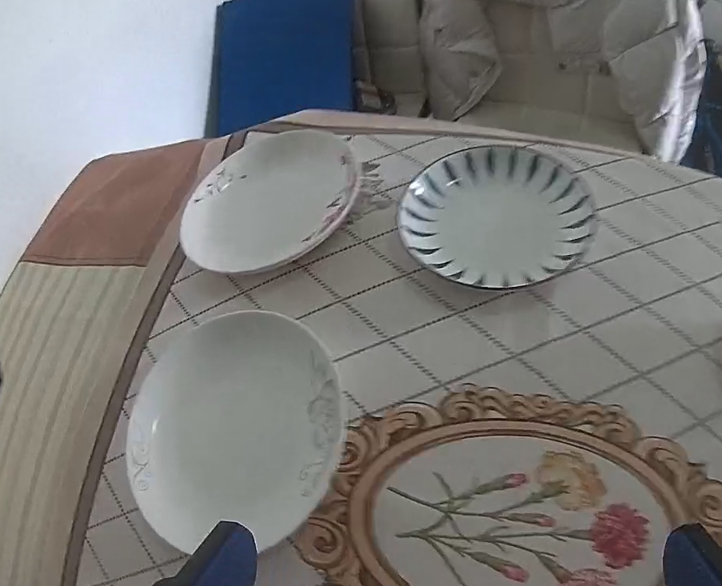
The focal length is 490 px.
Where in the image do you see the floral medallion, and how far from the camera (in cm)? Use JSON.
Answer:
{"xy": [531, 525], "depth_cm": 30.0}

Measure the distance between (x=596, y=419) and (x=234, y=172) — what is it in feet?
1.535

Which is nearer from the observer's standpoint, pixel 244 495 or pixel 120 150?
pixel 244 495

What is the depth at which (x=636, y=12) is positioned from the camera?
2.327 ft

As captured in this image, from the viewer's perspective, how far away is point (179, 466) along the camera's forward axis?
1.294 ft

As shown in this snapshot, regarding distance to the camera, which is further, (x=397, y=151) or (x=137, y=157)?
(x=137, y=157)

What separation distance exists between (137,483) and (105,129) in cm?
67.1

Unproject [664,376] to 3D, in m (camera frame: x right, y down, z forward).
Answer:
(0.237, 0.060, 0.333)

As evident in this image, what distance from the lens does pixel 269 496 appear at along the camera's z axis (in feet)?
1.176

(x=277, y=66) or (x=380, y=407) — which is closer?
(x=380, y=407)

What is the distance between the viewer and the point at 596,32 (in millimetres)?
791

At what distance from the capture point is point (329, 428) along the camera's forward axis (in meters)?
0.364

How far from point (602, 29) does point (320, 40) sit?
0.561 meters

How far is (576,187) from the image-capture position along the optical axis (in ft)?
1.404

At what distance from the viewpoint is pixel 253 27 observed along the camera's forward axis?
0.956 metres

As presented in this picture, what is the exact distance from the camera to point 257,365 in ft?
1.394

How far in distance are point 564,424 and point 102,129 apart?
858 mm

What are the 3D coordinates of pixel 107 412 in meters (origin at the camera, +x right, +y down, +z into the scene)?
(-0.264, 0.107, 0.449)
